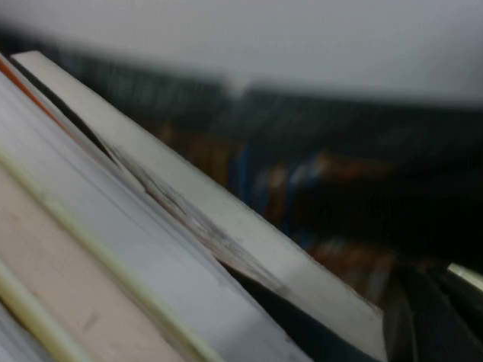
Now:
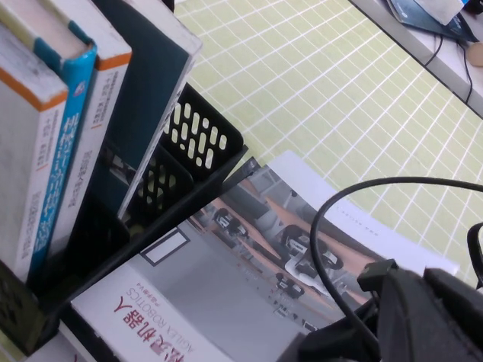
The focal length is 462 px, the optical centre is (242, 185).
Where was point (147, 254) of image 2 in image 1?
out of view
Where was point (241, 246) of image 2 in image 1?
out of view
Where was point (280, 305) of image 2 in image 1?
out of view
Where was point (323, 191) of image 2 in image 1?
out of view
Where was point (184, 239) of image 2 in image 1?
out of view
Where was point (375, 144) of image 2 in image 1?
out of view
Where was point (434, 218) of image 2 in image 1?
out of view
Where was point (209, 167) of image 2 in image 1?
out of view
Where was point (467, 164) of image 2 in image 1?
out of view
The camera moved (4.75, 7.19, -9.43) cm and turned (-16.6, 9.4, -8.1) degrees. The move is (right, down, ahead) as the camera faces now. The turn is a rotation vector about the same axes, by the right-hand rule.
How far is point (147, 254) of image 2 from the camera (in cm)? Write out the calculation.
In image 1: out of view, so can't triangulate
Depth ~ 37.5 cm
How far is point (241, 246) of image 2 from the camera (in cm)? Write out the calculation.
In image 1: out of view, so can't triangulate
Depth ~ 42.1 cm
